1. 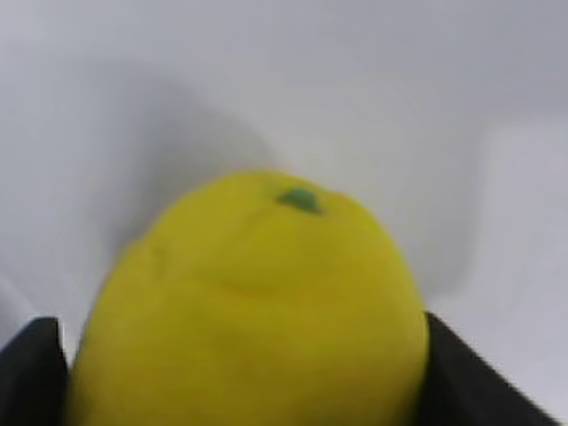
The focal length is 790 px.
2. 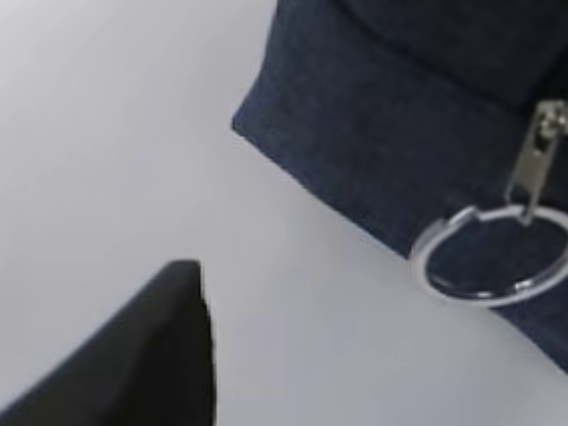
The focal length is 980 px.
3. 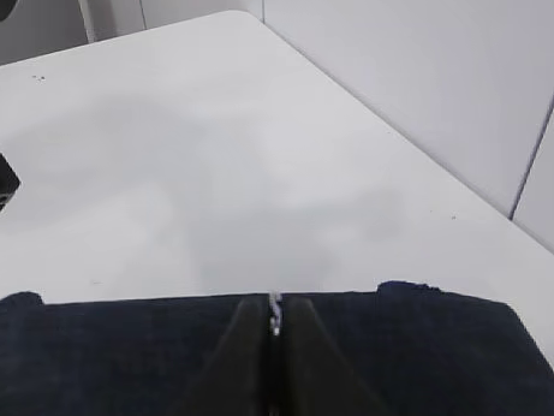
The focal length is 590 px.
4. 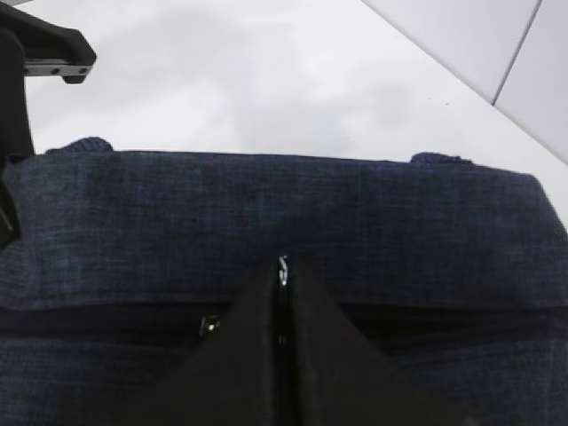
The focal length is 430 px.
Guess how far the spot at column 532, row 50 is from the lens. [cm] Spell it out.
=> Thirty-eight centimetres
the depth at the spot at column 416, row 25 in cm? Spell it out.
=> Fifty centimetres
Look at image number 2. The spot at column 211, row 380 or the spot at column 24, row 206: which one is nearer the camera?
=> The spot at column 211, row 380
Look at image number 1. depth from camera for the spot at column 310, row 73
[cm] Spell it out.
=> Twelve centimetres
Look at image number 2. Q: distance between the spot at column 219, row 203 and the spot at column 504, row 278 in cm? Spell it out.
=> Ten centimetres
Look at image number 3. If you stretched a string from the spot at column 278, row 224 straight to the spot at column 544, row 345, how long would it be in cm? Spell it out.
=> Twenty-one centimetres
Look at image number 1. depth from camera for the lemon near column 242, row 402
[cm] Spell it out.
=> Nine centimetres
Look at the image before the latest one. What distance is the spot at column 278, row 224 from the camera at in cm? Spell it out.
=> Forty-eight centimetres
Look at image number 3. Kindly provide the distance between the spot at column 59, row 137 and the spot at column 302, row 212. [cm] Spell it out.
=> Twenty-six centimetres
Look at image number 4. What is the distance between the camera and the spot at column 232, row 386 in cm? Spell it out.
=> Seven centimetres
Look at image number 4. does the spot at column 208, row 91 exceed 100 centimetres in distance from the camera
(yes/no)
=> No
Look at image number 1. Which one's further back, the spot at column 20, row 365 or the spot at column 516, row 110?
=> The spot at column 516, row 110
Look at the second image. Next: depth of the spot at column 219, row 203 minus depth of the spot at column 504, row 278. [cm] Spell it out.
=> Eight centimetres
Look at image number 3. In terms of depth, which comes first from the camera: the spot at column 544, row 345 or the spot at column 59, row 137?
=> The spot at column 544, row 345
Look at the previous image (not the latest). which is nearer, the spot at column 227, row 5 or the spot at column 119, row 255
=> The spot at column 119, row 255
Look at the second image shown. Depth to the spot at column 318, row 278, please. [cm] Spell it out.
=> Twenty-five centimetres
